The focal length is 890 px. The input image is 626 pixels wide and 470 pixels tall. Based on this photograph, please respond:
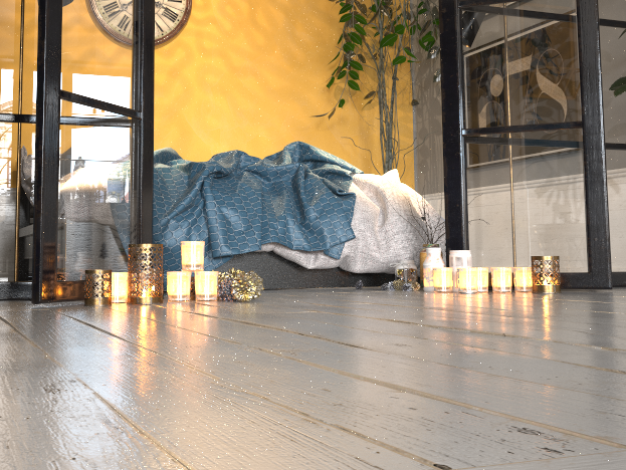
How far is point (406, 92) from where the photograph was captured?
674cm

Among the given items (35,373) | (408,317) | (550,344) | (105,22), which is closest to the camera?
(35,373)

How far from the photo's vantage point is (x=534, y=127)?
3.62m

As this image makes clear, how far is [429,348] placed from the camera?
55.1 inches

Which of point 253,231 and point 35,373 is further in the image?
point 253,231

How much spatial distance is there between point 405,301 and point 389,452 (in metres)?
2.20

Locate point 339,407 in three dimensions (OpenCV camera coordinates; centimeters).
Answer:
(2, 16, 87)

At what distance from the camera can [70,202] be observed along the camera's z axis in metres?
2.79

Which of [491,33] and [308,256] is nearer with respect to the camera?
[491,33]

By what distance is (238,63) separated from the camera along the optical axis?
6205 mm

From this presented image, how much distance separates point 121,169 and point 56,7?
0.62 metres

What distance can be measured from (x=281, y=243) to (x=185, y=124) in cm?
249

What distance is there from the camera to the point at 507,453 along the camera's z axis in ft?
2.17

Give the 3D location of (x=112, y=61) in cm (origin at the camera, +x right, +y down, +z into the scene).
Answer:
(-69, -60, 301)

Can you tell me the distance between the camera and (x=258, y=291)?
296 centimetres

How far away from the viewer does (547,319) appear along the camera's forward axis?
2033mm

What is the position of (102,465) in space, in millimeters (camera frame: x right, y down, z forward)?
(-143, 156, 615)

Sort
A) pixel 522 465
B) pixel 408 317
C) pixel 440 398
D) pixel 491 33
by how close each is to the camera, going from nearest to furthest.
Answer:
pixel 522 465
pixel 440 398
pixel 408 317
pixel 491 33

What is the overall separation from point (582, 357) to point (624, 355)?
0.07m

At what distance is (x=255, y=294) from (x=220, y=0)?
3740mm

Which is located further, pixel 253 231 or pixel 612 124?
pixel 612 124

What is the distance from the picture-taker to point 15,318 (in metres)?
2.14

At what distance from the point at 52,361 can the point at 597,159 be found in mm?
2762
